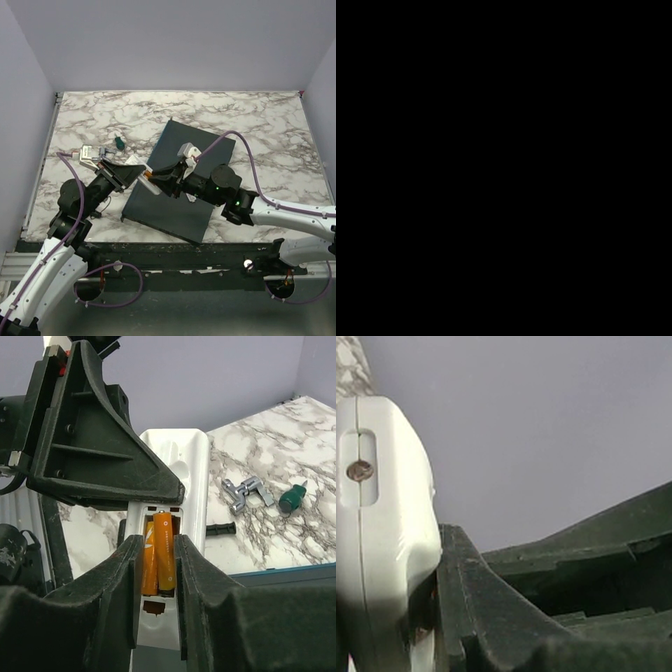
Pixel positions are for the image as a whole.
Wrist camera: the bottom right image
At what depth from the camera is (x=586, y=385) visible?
0.826 metres

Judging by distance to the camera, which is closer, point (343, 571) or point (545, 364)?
point (343, 571)

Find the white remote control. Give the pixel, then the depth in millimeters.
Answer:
[380,476], 101 millimeters

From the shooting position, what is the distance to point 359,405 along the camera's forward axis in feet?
0.361

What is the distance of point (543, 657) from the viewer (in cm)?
4.0

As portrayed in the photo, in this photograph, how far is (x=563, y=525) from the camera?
849 mm

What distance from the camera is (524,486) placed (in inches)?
33.79

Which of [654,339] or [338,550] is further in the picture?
[654,339]

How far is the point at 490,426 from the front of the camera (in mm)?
862

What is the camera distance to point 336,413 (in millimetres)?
110

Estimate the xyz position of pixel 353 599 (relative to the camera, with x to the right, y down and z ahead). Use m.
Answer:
(-0.027, 0.017, 0.097)

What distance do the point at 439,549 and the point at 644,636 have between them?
11.0 cm

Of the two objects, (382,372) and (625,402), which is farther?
(382,372)

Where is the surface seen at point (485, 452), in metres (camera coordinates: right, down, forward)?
(-0.032, -0.081, 0.868)

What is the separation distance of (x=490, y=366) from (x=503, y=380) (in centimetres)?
3.0

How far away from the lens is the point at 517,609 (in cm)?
9.2

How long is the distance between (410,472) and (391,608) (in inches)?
1.02

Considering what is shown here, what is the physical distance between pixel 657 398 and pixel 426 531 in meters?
0.756
